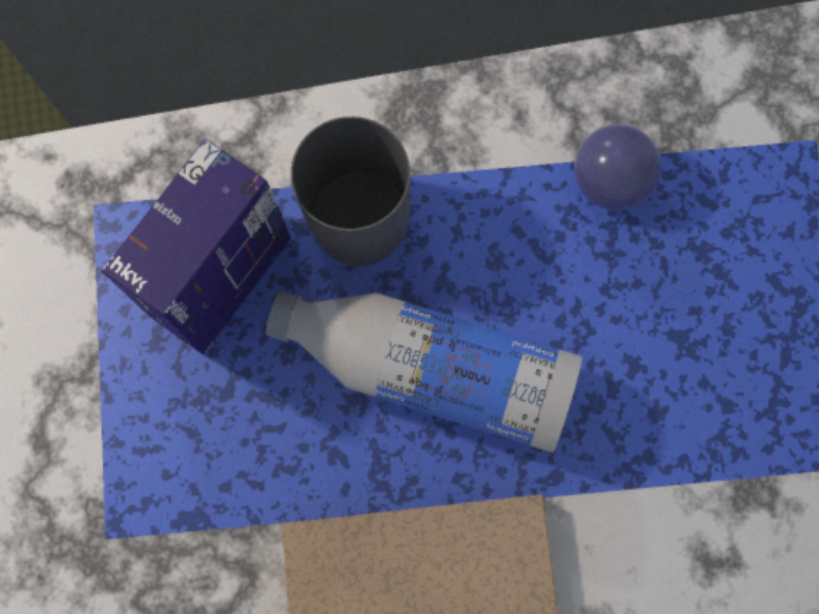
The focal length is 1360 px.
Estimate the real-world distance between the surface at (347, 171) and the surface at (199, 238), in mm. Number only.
165
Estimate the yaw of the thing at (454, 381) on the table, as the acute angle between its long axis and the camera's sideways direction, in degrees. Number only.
18
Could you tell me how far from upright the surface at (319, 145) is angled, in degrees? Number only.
1
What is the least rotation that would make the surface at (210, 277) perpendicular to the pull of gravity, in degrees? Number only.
90
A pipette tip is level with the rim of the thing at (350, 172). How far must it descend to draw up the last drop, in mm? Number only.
99
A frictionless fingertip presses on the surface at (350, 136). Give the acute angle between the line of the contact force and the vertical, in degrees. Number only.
88
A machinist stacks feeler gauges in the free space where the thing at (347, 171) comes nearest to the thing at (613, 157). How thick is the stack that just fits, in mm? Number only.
110
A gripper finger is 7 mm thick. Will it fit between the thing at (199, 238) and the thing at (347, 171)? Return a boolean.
True
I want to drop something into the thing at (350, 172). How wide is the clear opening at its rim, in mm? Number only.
69
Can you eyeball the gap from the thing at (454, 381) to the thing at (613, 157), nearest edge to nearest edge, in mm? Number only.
100
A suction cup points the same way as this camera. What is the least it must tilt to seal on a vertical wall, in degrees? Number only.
78
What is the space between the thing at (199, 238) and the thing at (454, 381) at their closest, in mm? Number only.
23
